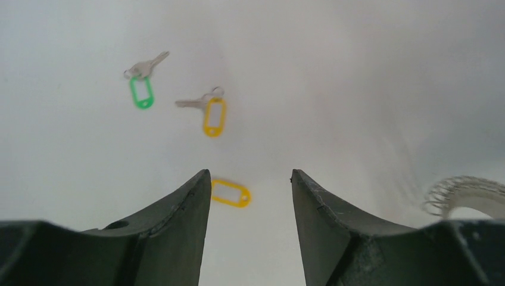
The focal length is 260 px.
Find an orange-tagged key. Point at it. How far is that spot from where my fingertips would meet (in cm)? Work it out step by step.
Where the fingertips would meet: pixel (250, 175), depth ≈ 14.9 cm
Orange-tagged key: pixel (230, 193), depth ≈ 27.7 cm
Forward = object depth - fingertip depth = 27.7 - 14.9 = 12.8 cm
Right of the fingertips ≈ -2.4 cm
Down from the fingertips ≈ 3.5 cm
Distance = √(forward² + right² + down²) = √(12.8² + (-2.4)² + 3.5²) = 13.5 cm
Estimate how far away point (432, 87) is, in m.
0.31
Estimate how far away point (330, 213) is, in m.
0.08
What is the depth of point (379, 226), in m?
0.07
